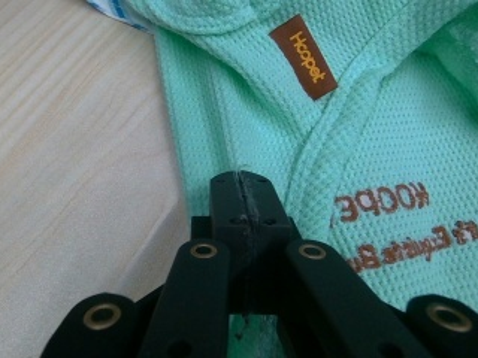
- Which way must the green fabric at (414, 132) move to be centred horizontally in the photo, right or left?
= left
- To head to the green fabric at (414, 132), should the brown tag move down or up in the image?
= down
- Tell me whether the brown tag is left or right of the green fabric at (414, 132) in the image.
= left
